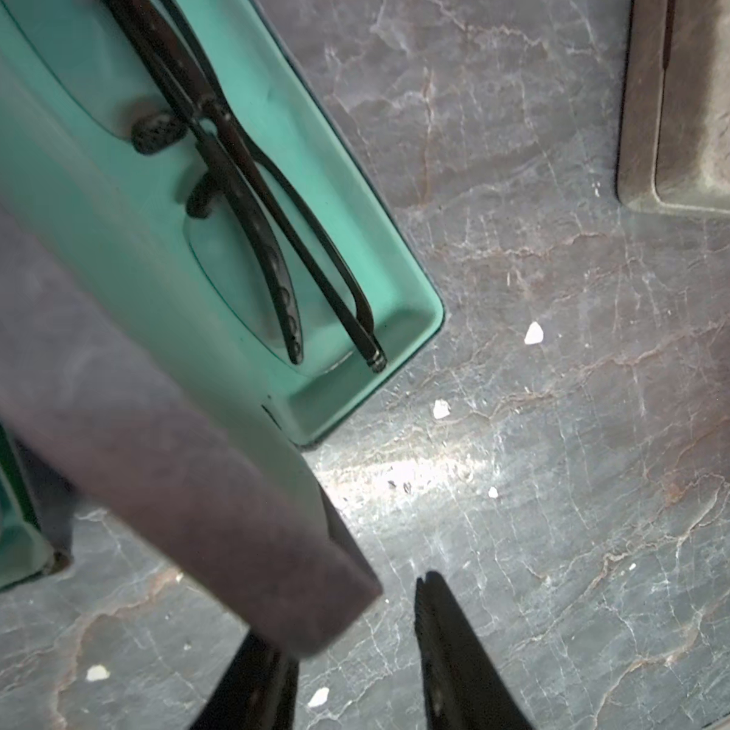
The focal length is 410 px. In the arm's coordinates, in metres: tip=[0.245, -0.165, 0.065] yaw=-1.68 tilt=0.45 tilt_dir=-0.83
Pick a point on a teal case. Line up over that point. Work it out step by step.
Teal case: at (25, 77)
Going straight down, the gripper lands at: (313, 490)
Error right in the image ≈ -0.073 m
Error up in the image ≈ 0.117 m
Image right, in the arm's axes = (cos(yaw), sin(yaw)) = (cos(-1.68), sin(-1.68)) = (-0.109, -0.994)
Image up, in the arm's axes = (-sin(yaw), cos(yaw)) = (0.994, -0.109)
Move = error right * image right + error up * image up = -0.073 * (-0.109, -0.994) + 0.117 * (0.994, -0.109) = (0.124, 0.060) m
Target = tip + move = (0.245, -0.165) + (0.124, 0.060) = (0.369, -0.105) m
Length of the move = sqrt(0.124^2 + 0.060^2) = 0.138 m
Lined up before moving (within 0.02 m)? 0.138 >= 0.02, so no
